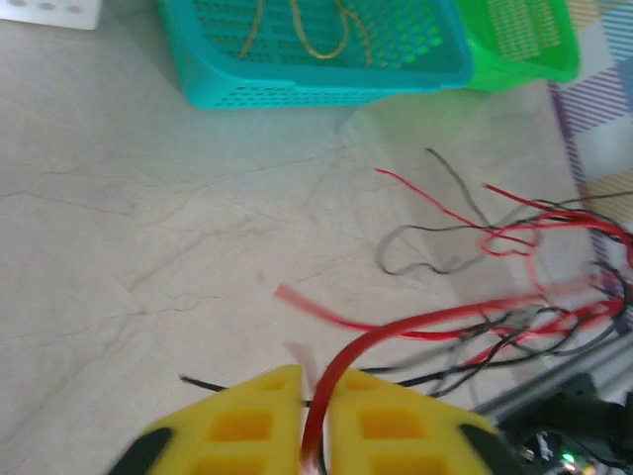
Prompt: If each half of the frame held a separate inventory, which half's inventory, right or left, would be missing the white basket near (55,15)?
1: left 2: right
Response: 2

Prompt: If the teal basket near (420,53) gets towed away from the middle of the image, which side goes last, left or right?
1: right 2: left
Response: 2

